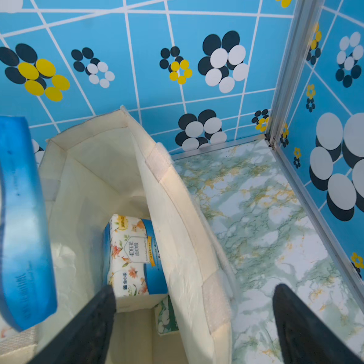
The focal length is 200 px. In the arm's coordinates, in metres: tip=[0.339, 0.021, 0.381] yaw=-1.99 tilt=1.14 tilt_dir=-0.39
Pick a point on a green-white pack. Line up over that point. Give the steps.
Green-white pack: at (167, 314)
Going straight down, the gripper lands at: (198, 325)
Error right in the image ≈ -0.056 m
Error up in the image ≈ 0.028 m
Image right, in the arm's axes = (cos(yaw), sin(yaw)) = (cos(-1.99), sin(-1.99)) = (-0.407, -0.913)
Image up, in the arm's axes = (-sin(yaw), cos(yaw)) = (0.913, -0.407)
Move = error right × image right + error up × image up = -0.056 × (-0.407, -0.913) + 0.028 × (0.913, -0.407) = (0.048, 0.040) m
Target = tip + move = (0.339, 0.021) + (0.048, 0.040) = (0.387, 0.061) m
Length of the move = √(0.048² + 0.040²) = 0.062 m
Lined up already (within 0.02 m)? 0.062 ≥ 0.02, so no
